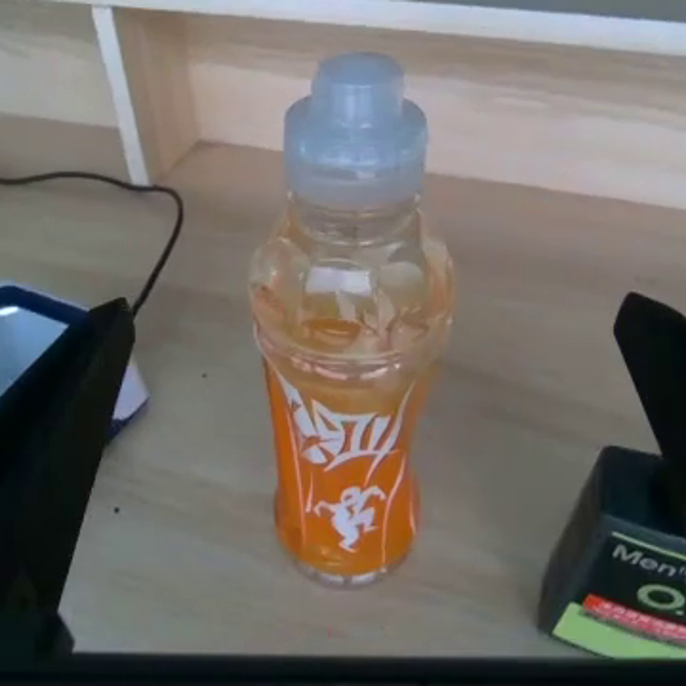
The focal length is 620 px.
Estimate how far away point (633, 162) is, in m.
0.470
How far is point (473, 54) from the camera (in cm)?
45.5
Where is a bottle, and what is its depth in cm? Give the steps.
Position in the image: (349, 265)
Edge pixels: (254, 320), (450, 320)
Span in pixels = 450 - 254 = 196 px
True span ~ 6.3 cm
Distance from the camera = focal length * true span / span in pixels = 620 * 6.3 / 196 = 19.9 cm
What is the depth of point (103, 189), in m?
0.522
